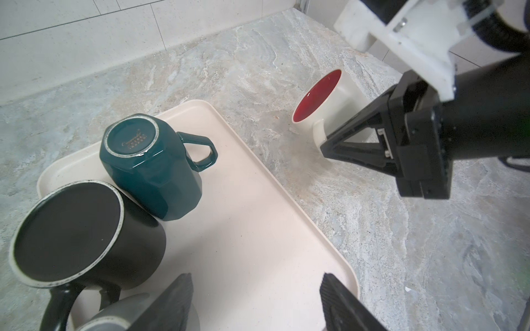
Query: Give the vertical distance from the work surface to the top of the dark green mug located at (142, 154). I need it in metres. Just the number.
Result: 0.115
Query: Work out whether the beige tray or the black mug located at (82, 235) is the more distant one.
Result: beige tray
